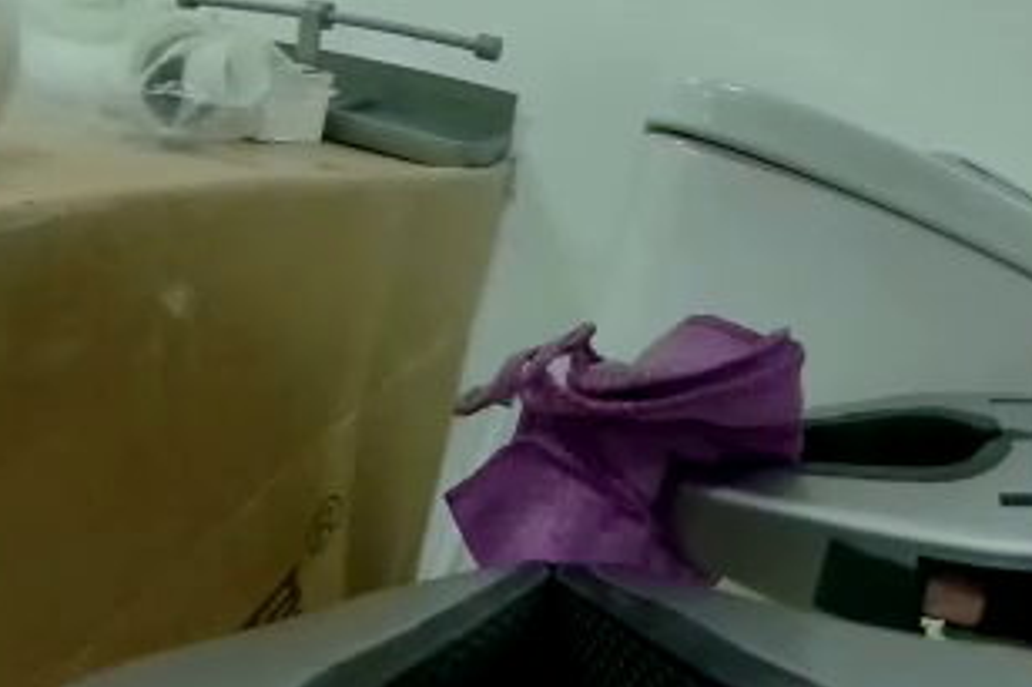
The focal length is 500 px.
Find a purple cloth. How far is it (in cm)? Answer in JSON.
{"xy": [577, 487], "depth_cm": 13.0}
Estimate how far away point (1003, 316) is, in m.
0.175
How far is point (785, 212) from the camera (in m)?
0.186
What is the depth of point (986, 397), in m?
0.129
